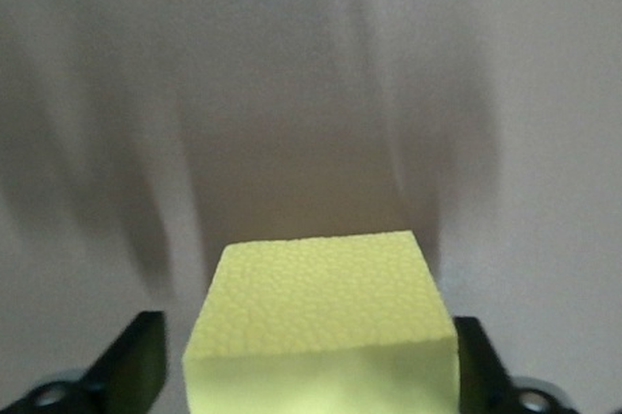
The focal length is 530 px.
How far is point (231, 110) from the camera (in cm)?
15.8
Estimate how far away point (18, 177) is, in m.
0.159
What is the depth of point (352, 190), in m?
0.166
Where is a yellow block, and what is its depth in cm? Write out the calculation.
Position in the image: (321, 360)
Edge pixels: (186, 350), (456, 350)
Size in the image = 456 − 186 = 270 px
Physical size ≈ 5.9 cm
Depth = focal length × physical size ÷ size in the image = 530 × 5.9 ÷ 270 = 11.6 cm
